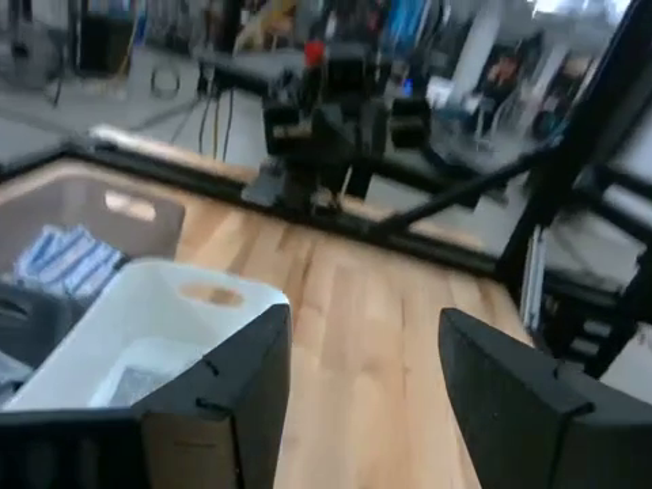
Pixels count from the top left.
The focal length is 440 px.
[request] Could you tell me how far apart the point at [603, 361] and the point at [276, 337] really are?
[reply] 83.1 centimetres.
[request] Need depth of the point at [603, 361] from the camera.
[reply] 73.7 centimetres.
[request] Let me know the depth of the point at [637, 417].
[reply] 5.7 centimetres.
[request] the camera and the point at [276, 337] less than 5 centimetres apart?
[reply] Nope.
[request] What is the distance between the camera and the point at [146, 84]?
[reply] 434.9 centimetres.
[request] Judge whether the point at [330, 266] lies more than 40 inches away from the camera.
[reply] Nope.
